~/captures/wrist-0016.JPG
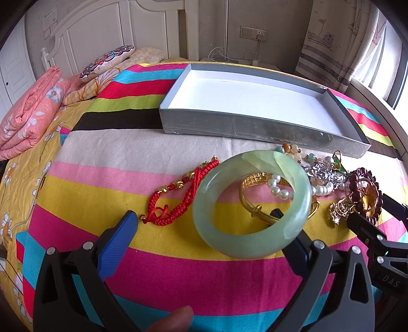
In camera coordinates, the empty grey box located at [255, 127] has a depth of 14.6 centimeters.
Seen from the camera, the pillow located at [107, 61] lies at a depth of 55.5 centimeters.
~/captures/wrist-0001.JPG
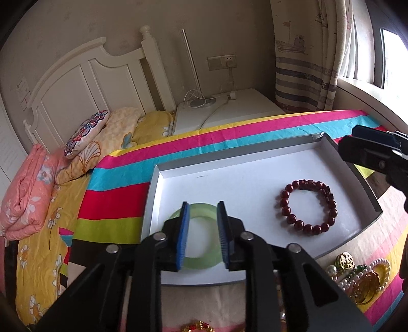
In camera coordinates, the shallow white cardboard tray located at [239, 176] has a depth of 22.0 centimeters.
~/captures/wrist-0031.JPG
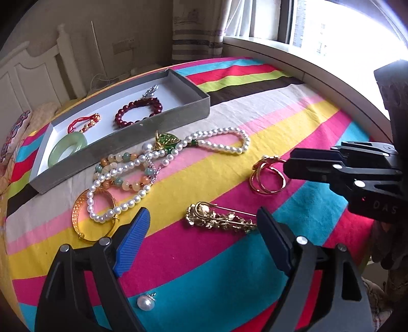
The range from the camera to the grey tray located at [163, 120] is 18.0 centimeters.
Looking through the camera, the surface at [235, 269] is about 10.4 centimeters away.
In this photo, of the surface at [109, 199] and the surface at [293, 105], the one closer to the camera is the surface at [109, 199].
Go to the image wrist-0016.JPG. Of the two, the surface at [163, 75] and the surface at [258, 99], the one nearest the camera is the surface at [258, 99].
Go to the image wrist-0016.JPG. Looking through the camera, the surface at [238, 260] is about 9.5 centimeters away.
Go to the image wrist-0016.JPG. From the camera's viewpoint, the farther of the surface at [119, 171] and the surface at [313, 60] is the surface at [313, 60].
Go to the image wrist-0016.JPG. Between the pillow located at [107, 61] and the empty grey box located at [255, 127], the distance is 85.3 centimeters.
